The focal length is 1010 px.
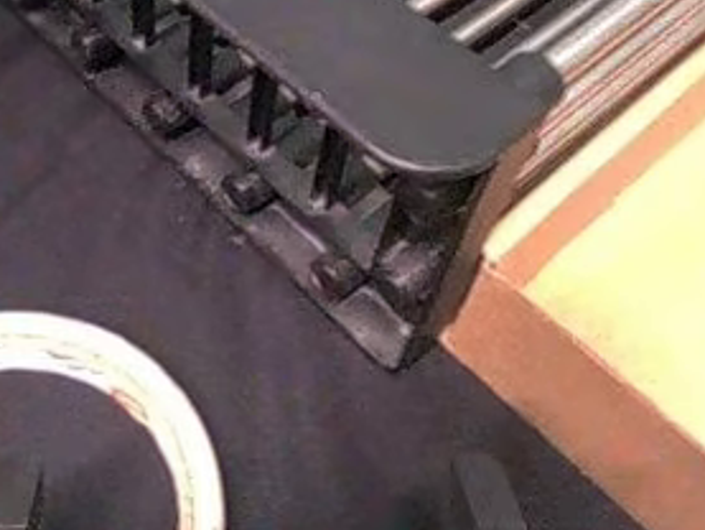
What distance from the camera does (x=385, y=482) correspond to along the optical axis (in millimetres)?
225

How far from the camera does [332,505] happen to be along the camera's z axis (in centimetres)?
22.0

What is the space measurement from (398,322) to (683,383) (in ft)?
0.221

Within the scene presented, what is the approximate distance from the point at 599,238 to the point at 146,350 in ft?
0.393

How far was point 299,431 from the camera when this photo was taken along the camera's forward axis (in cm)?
22.9

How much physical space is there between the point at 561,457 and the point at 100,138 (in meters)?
0.141

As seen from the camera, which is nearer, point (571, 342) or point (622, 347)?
point (571, 342)

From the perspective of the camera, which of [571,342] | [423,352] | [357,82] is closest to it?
[357,82]

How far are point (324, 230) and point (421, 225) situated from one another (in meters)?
0.032

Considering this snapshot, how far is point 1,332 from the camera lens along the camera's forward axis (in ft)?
0.717

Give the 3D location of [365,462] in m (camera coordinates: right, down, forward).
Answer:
(0.002, 0.043, 0.227)

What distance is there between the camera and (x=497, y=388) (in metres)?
0.240

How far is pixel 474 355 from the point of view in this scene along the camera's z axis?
0.786ft

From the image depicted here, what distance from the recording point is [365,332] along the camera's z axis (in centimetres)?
24.1

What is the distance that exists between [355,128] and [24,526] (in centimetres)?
8.5

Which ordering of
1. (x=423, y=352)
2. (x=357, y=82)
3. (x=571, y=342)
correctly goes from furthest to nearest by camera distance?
(x=423, y=352) > (x=571, y=342) > (x=357, y=82)

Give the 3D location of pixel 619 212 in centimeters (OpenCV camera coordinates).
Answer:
(6.9, -1.4, 27.4)

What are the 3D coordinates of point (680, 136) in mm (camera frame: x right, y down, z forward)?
(89, -36, 286)

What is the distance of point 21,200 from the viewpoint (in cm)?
25.1

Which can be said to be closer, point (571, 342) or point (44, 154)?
point (571, 342)

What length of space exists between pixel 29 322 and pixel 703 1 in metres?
0.170

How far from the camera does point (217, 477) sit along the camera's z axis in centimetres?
20.9
